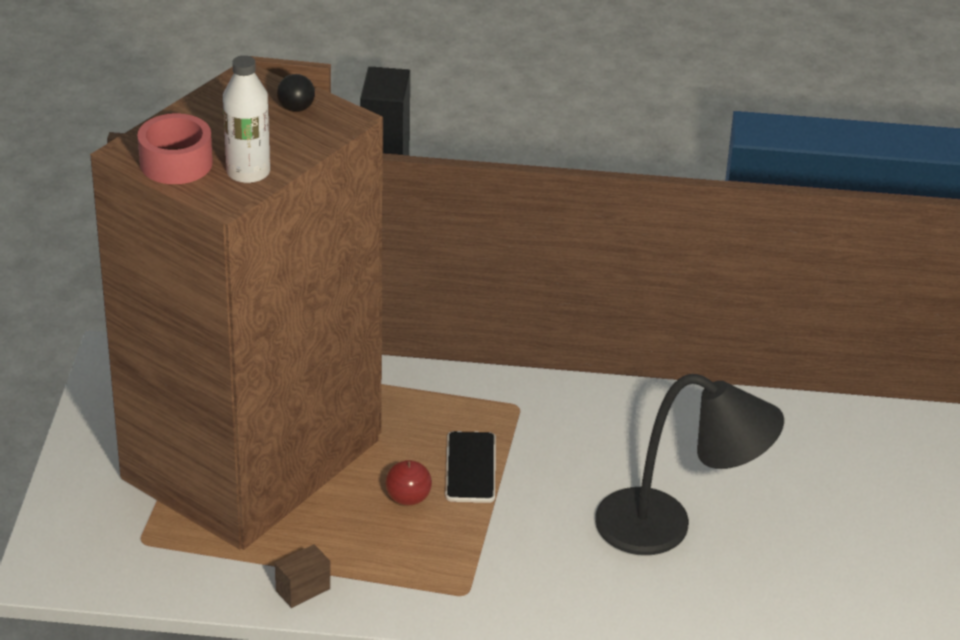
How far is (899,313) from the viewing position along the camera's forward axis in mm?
3957

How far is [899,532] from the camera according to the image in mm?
3485

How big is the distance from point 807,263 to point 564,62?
197.3 cm

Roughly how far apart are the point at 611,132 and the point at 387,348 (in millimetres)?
1583

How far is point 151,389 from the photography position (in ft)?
10.98

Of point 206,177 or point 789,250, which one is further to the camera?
point 789,250

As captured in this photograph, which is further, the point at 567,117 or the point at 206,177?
the point at 567,117

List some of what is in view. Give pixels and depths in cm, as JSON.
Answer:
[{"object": "ball", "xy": [296, 92], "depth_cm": 321.4}]

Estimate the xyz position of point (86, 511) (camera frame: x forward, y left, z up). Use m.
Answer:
(3.470, 0.587, -0.286)

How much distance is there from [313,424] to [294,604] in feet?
0.90

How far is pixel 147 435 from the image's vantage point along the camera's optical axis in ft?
11.21

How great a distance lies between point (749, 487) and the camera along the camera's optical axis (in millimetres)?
3553

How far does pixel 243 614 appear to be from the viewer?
10.878ft

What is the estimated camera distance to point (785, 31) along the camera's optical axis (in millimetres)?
5919

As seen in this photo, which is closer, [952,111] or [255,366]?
[255,366]

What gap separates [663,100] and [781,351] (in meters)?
1.73

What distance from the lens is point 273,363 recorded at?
3271mm

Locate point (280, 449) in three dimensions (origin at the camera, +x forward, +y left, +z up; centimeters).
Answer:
(338.2, 29.0, -18.8)
